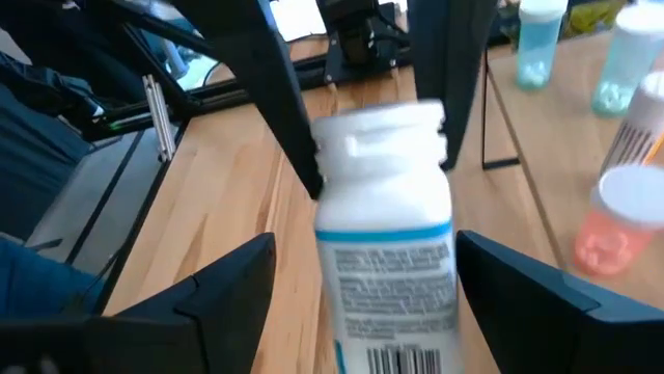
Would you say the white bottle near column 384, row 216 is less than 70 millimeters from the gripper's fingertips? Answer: yes
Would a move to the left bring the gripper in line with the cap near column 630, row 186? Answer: no
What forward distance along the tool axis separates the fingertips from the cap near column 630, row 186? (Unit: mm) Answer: 24
